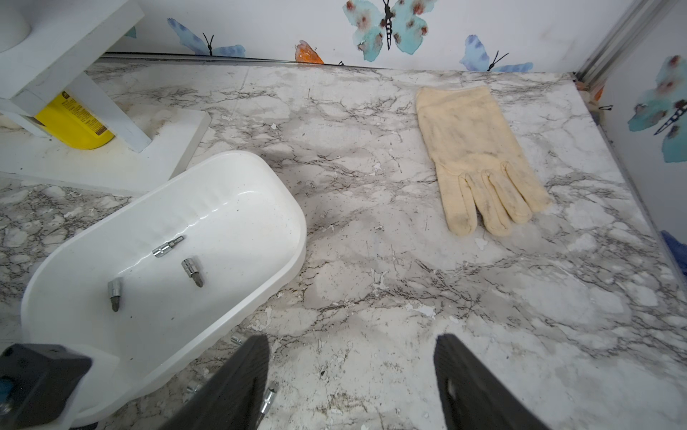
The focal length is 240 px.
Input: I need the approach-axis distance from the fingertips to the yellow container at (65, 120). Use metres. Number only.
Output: 0.260
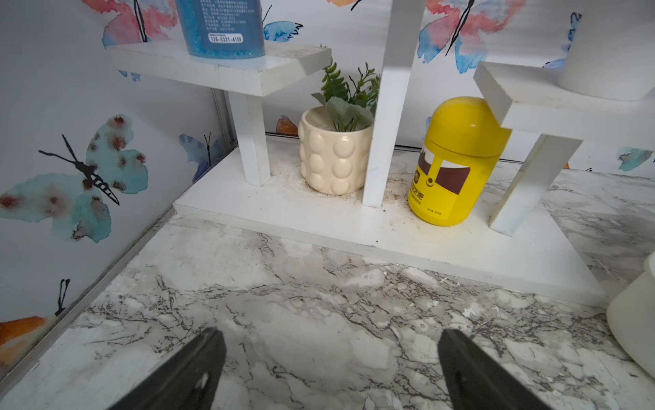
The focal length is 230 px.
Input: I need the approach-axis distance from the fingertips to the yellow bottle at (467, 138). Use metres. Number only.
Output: 0.149
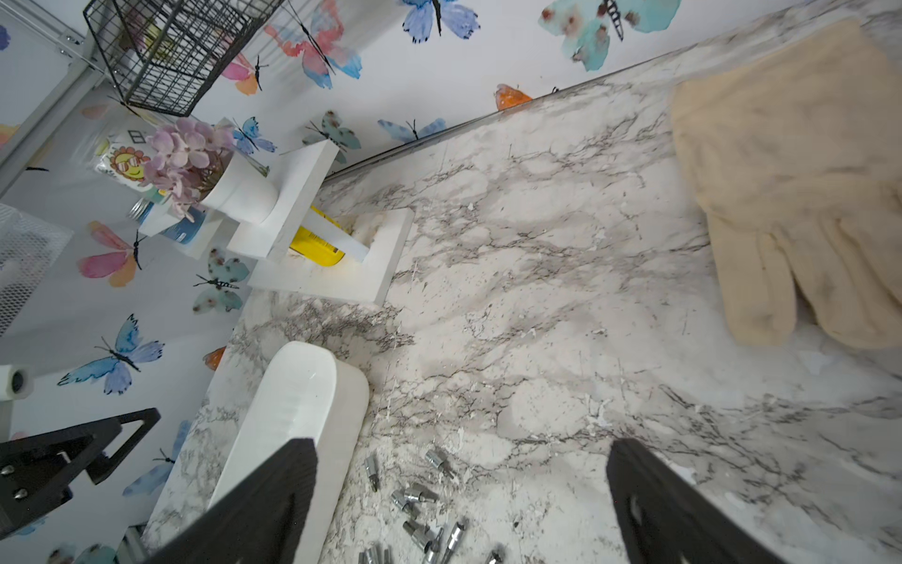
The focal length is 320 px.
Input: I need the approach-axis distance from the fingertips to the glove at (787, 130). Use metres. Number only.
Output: 0.208
